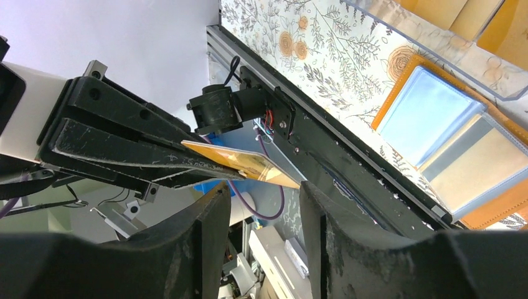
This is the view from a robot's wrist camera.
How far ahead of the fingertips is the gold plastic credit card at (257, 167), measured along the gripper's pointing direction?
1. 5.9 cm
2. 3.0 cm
2
